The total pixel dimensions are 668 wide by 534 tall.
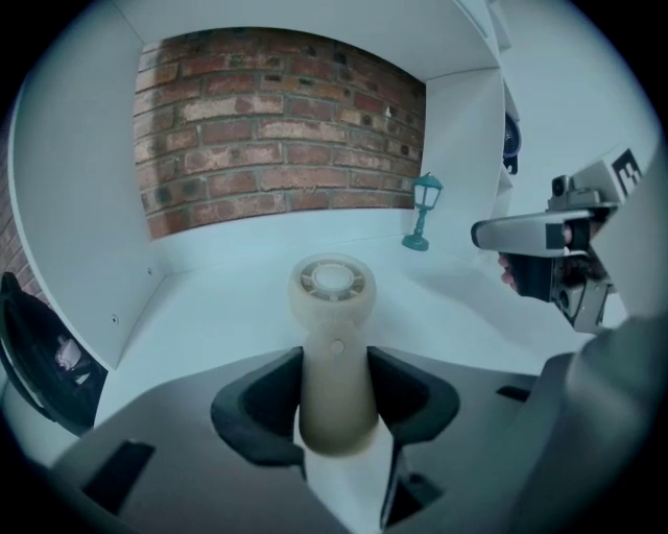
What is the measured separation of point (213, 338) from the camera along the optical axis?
155 millimetres

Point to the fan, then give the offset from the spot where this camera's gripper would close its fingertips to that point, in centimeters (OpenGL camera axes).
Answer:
(334, 344), offset (-0.8, 0.7, 1.9)

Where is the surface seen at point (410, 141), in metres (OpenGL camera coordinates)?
(0.276, 0.464, -0.447)

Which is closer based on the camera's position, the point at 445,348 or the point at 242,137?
the point at 445,348

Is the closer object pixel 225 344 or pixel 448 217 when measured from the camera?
pixel 225 344

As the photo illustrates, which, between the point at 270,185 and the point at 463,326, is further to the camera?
the point at 270,185

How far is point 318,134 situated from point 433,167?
1.112ft

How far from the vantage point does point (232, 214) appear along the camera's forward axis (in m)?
0.335

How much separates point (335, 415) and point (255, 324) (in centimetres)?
15.6

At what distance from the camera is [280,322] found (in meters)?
0.190

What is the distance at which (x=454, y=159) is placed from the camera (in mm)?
311

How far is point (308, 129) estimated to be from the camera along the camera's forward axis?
0.315m

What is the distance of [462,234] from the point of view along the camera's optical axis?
1.177ft

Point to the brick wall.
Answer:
(270, 124)

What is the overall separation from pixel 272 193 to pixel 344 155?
22.7 cm

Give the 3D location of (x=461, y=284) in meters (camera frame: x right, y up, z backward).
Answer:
(0.261, -0.032, -0.272)

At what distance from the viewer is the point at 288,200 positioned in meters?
0.386

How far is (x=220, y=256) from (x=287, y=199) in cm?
21.5

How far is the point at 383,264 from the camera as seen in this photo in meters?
0.325
